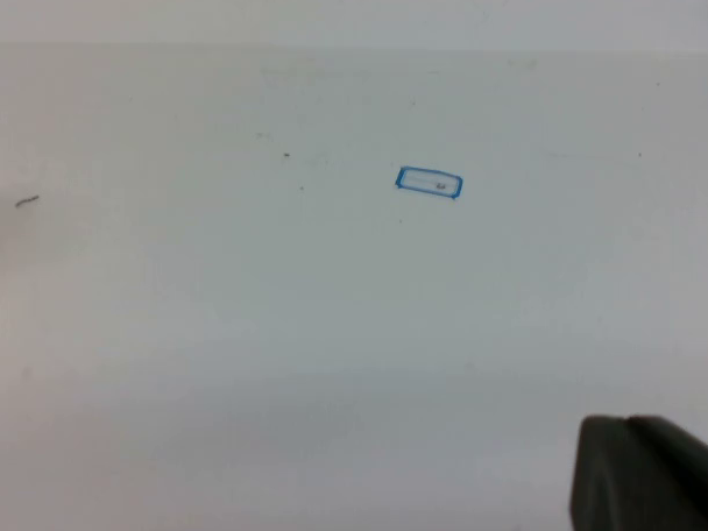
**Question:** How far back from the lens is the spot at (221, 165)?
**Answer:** about 41.9 centimeters

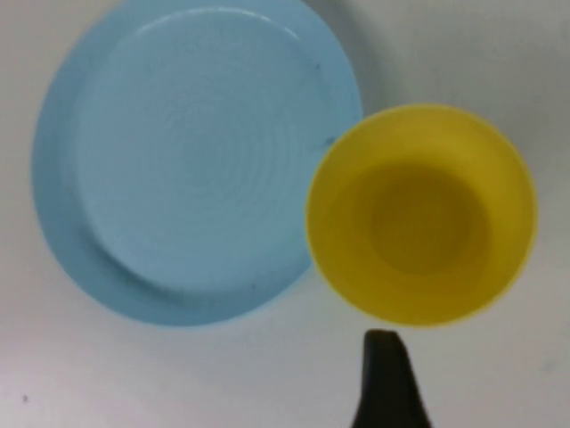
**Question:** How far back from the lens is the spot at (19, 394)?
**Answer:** about 33.6 centimeters

